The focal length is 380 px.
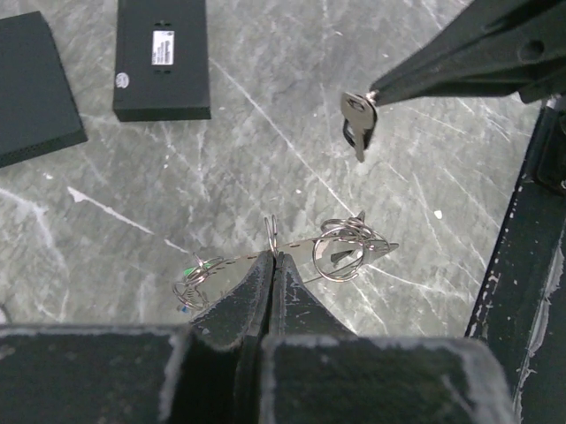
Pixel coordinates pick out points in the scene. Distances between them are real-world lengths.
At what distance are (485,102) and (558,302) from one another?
257 mm

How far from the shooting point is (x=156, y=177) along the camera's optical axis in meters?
0.407

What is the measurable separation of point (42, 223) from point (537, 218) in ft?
1.764

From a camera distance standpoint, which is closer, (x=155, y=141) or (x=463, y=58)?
(x=463, y=58)

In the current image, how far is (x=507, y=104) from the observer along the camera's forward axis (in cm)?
48.5

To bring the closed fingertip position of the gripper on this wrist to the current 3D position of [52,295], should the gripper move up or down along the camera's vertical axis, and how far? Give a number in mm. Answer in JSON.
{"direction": "down", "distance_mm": 60}

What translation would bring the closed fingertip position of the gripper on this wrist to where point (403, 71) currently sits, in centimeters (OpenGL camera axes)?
(6.4, 9.1, -4.4)

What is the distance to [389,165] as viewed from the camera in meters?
0.440

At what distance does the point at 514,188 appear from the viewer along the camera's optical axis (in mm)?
448

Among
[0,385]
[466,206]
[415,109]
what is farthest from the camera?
[415,109]

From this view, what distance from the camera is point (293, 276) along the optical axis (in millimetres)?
114

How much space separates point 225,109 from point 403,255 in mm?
259

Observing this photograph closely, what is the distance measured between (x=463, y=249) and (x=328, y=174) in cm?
17.2

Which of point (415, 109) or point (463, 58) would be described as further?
point (415, 109)

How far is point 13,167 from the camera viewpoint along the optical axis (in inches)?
15.56

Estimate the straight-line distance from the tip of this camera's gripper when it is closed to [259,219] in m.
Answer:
0.256

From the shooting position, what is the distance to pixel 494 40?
161mm

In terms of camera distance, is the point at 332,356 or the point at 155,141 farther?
the point at 155,141

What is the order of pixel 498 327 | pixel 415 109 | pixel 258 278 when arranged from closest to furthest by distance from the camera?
pixel 258 278
pixel 498 327
pixel 415 109

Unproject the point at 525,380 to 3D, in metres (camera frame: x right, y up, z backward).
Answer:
(0.246, -0.170, -0.375)

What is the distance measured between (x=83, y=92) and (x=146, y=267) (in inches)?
8.41

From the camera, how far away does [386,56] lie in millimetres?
489

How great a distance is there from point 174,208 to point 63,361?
378mm

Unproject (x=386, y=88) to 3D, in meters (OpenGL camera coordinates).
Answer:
(0.055, 0.066, -0.204)

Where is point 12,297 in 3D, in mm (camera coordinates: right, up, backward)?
(-251, -79, -357)

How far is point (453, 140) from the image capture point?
45.9 centimetres

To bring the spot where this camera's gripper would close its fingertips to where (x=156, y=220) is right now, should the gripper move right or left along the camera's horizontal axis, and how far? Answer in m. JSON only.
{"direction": "left", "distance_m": 0.126}
